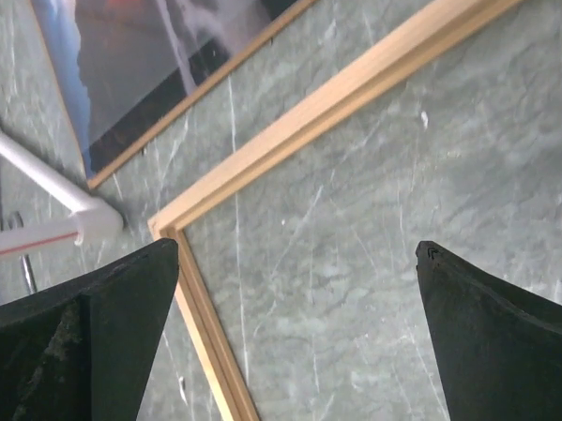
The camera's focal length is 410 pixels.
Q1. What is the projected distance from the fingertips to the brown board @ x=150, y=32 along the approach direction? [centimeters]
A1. 26 cm

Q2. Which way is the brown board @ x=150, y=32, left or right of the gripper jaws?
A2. left

